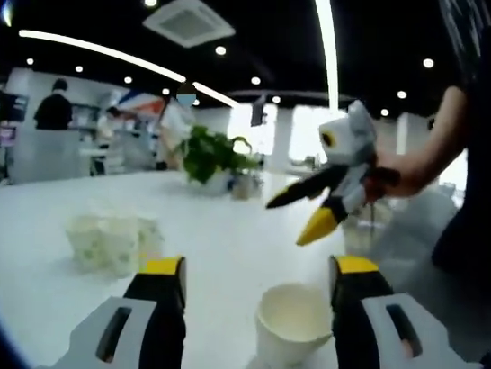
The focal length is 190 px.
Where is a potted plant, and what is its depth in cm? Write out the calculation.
Position in the image: (211, 161)
Edge pixels: (188, 176), (236, 137)
Apparent size = √((236 − 188)² + (176 − 137)²) = 62 px
Actual size ≈ 27.7 cm
Distance from the camera = focal length × actual size / apparent size = 190 × 27.7 / 62 = 84.9 cm
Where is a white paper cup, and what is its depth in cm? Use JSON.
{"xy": [293, 310], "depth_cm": 13.7}
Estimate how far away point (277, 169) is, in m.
5.299
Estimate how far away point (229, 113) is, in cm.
551.0
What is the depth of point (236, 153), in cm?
82.5
